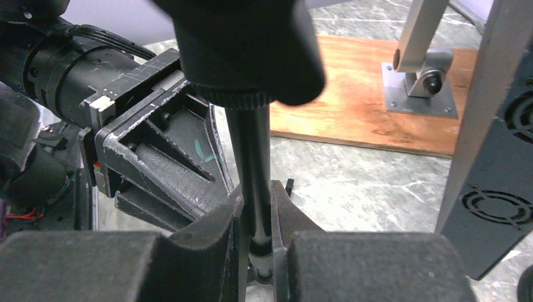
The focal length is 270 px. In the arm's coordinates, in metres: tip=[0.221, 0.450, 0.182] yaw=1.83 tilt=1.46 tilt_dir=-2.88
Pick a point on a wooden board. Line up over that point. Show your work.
Wooden board: pixel (347, 119)
Spot straight below the gripper: (267, 258)
Gap right in the picture ~ 0.109 m
Gap up in the picture ~ 0.179 m
Picture right, in the arm's axes = (cos(yaw), sin(yaw)) = (cos(1.83), sin(1.83)) = (-0.256, 0.967)
Picture up, in the arm's axes = (-sin(yaw), cos(yaw)) = (-0.967, -0.256)
Move = gap right * picture right + gap up * picture up = 0.109 * (-0.256, 0.967) + 0.179 * (-0.967, -0.256) = (-0.201, 0.060) m
Goal = tip + move = (0.221, 0.450) + (-0.201, 0.060) = (0.020, 0.510) m
Length of the move = sqrt((-0.201)**2 + 0.060**2) = 0.210 m
Lined up already (within 0.02 m)? 0.210 >= 0.02, so no
